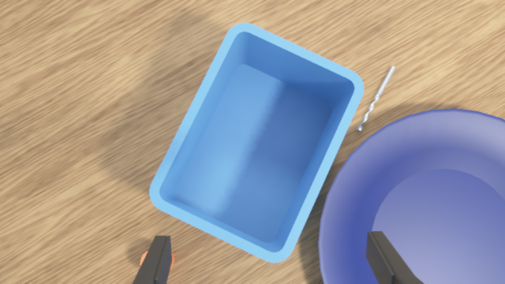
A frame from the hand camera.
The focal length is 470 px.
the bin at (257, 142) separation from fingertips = 20.7 cm.
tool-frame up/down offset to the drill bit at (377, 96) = Up: 0.8 cm.
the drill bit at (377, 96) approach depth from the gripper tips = 22.1 cm.
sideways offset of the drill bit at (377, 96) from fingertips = Right: 10.3 cm.
